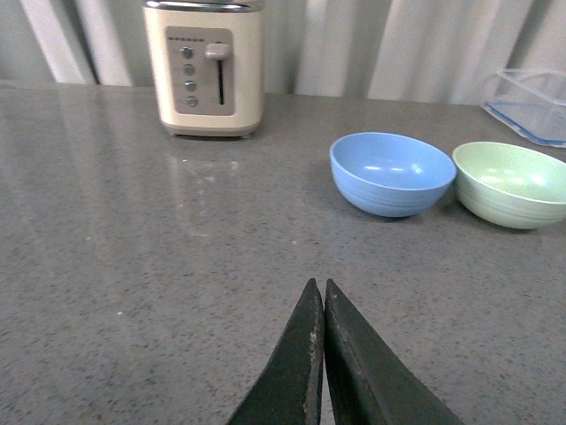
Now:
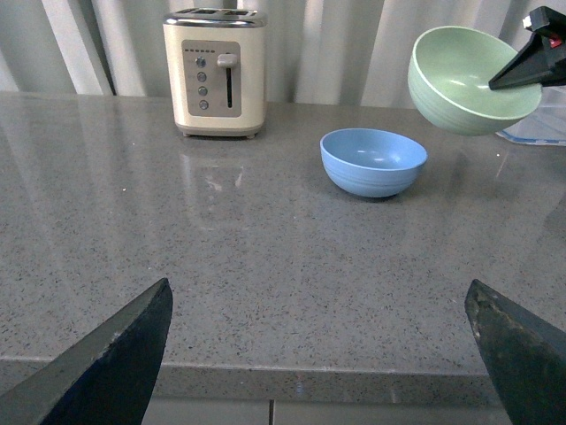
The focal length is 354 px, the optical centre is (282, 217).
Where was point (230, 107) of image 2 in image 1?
[222, 104]
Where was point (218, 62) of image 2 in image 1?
[208, 53]
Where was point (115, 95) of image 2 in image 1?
[98, 84]
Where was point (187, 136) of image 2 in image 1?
[175, 136]
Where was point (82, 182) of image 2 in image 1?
[51, 195]
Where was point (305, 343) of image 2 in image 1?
out of view
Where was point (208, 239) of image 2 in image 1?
[192, 272]
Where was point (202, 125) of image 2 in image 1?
[190, 124]
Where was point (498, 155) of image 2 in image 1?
hidden
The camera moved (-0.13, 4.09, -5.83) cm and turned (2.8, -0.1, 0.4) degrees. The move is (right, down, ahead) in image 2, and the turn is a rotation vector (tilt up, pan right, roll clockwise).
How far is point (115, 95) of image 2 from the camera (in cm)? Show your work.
Same point in image 1: (98, 84)
Lens distortion: small
Without the rotation = (98, 84) rotated by (-2.8, 0.1, -0.4) degrees = (101, 105)
Shift in x = 101 - 115 = -14 px
Pixels from centre = 101 - 282 = -181 px
Depth = (focal length * move right - pixels from centre * move ahead) / shift = (354 * (-0.13) - (-181) * (-5.83)) / (-14) = (-46.02 - 1055.23) / (-14) = -1101.25 / (-14) = 78.7 cm
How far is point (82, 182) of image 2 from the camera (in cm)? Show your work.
Same point in image 1: (51, 195)
Lens distortion: small
Without the rotation = (51, 195) rotated by (-2.8, 0.1, -0.4) degrees = (52, 214)
Shift in y = 214 - 182 = 32 px
Pixels from centre = 214 - 217 = -3 px
Depth = (focal length * move down - pixels from centre * move ahead) / shift = (354 * 4.09 - (-3) * (-5.83)) / 32 = (1447.86 - 17.49) / 32 = 1430.37 / 32 = 44.7 cm
